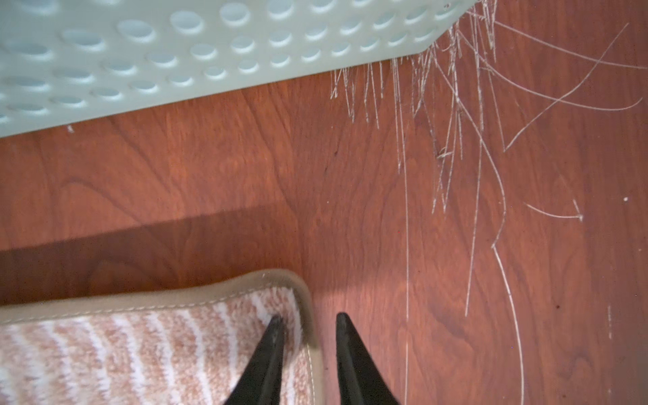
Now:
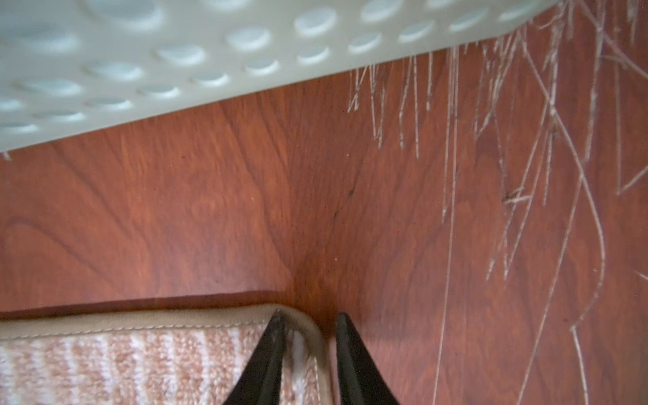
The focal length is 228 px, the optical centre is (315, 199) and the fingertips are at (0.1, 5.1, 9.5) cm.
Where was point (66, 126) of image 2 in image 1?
[116, 104]
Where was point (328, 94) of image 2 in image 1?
[317, 86]
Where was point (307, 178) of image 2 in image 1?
[305, 143]
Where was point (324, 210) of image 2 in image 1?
[318, 166]
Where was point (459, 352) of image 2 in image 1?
[421, 270]
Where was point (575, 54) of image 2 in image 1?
[465, 66]
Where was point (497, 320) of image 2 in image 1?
[443, 242]
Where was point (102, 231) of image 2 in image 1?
[145, 186]
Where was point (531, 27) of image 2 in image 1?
[437, 50]
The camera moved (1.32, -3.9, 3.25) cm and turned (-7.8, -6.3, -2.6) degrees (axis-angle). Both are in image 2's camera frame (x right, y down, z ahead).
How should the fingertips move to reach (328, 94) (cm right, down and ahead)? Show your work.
Same point in image 1: (317, 86)
Lens distortion: small, but non-square pixels can throw off triangulation
Depth: about 8.8 cm
Right of the camera: about 0.5 cm
Down from the camera: about -3.8 cm
Offset = (right, down, depth) - fingertips = (0.5, -3.8, 8.8) - (0.1, 5.1, 9.5) = (0.4, -8.9, -0.7) cm
Between the fingers? no
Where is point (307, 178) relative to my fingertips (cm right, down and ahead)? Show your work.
Same point in image 1: (305, 143)
Lens distortion: small
Without the rotation = (305, 143) rotated by (7.8, 6.3, 2.6) degrees = (334, 109)
Disparity in y = 109 - 178 = -69 px
Pixels from centre = 109 - 199 = -90 px
Depth = (focal length * move down - pixels from centre * move ahead) / disparity = (228 * (-3.9) - (-90) * 3.25) / (-69) = (-889.2 - (-292.5)) / (-69) = -596.7 / (-69) = 8.6 cm
Right of the camera = (x - centre x) * depth / focal length = (307 - 315) * 8.6 / 228 = -0.3 cm
Down from the camera = (y - centre y) * depth / focal length = (178 - 199) * 8.6 / 228 = -0.8 cm
Offset = (right, down, depth) - fingertips = (-0.3, -0.8, 8.6) - (0.1, 5.1, 9.5) = (-0.4, -5.9, -0.9) cm
Between the fingers? no
